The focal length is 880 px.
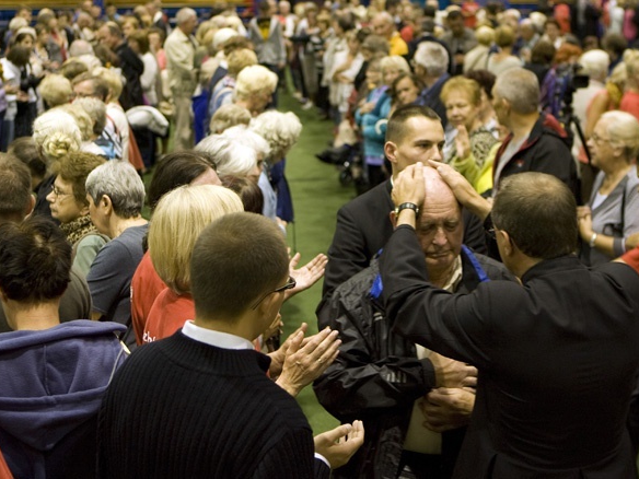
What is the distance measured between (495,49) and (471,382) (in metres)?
7.51

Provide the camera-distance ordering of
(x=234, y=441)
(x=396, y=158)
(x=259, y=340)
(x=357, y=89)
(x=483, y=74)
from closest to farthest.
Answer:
(x=234, y=441) < (x=259, y=340) < (x=396, y=158) < (x=483, y=74) < (x=357, y=89)

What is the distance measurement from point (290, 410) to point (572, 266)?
0.92 metres

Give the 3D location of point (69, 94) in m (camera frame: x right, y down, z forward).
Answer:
(-1.89, -1.10, 6.74)

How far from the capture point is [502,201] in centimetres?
242

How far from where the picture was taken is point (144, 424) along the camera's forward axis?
1.94 m

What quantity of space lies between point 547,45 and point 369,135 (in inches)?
92.7

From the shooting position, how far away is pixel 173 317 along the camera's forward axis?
269 centimetres

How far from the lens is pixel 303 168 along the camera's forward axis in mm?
11207

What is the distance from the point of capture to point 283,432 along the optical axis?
184cm

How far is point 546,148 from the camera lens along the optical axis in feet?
16.1

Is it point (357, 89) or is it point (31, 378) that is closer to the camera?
point (31, 378)

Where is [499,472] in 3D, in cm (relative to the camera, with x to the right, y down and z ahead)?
(48, 62, 233)

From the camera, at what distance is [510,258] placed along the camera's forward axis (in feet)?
8.01

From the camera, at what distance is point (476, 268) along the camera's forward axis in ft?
9.20

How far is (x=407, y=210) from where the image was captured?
2.59 m

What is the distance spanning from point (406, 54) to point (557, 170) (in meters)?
6.45

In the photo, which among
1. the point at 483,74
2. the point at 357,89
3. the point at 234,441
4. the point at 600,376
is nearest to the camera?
the point at 234,441

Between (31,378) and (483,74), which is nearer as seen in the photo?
(31,378)

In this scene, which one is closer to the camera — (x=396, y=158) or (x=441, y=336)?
(x=441, y=336)

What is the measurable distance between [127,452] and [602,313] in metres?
1.23

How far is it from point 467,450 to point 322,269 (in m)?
1.17

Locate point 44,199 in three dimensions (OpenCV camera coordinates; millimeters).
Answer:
(-1487, -216, 4804)
